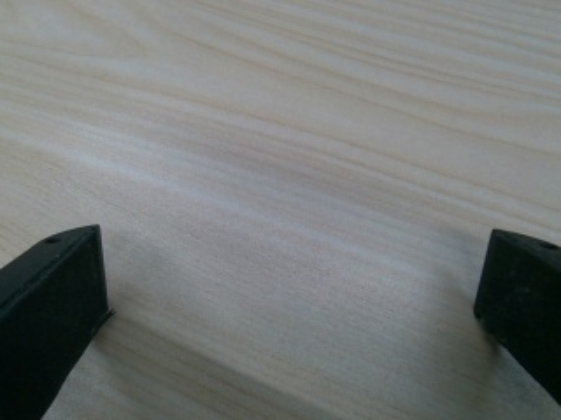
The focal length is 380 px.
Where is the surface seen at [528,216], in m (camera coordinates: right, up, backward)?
(0.073, -0.002, -0.117)

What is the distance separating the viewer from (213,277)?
0.103m

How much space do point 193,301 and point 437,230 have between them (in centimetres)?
7.2

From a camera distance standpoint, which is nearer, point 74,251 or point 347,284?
point 74,251

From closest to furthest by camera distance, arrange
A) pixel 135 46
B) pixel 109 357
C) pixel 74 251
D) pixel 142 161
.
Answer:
pixel 74 251 → pixel 109 357 → pixel 142 161 → pixel 135 46

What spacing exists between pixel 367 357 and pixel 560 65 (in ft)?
0.425

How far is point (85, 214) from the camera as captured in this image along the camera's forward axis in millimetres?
107

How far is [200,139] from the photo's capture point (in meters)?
0.121

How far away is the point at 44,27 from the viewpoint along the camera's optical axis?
139 mm

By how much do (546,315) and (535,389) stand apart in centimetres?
4.1

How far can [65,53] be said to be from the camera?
13.4 centimetres

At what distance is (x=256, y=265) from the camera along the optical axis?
0.345ft

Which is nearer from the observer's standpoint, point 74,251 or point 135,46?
point 74,251

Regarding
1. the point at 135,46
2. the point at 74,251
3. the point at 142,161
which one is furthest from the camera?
the point at 135,46

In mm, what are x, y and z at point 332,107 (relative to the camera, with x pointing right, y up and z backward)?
(17, 35, -131)

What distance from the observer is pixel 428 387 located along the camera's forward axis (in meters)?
0.095

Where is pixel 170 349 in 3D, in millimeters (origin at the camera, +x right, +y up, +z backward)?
(-28, -35, -94)

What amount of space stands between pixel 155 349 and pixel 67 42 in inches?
4.60

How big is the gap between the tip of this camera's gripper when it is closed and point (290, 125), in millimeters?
37

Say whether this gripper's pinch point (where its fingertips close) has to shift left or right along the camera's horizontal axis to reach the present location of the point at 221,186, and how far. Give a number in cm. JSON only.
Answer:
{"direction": "left", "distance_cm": 1.8}

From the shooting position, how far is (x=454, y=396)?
9.5 centimetres

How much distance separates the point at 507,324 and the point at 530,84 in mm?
101

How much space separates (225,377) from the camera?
9.3 centimetres

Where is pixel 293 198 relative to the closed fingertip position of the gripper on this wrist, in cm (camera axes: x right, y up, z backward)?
(0.4, 1.0, -0.2)

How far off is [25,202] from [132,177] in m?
0.032

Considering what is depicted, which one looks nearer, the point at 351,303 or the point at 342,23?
the point at 351,303

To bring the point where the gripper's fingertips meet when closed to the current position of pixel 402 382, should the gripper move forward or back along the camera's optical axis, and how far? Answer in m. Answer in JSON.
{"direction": "back", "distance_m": 0.018}
